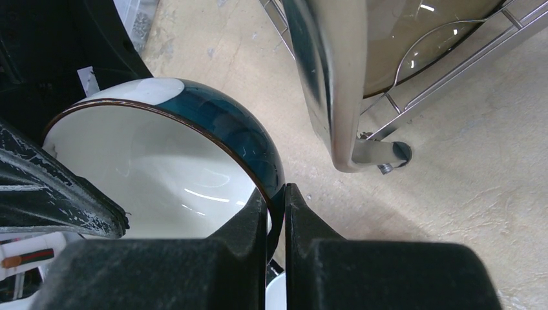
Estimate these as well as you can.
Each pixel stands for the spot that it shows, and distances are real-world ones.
Now find how far point 117,206 is from point 150,233.
=> ~42 millimetres
How far off is point 52,251 from whoever took this picture?
=> ~730 millimetres
Say how much deeper point 199,157 sits than point 441,268.
=> ~131 millimetres
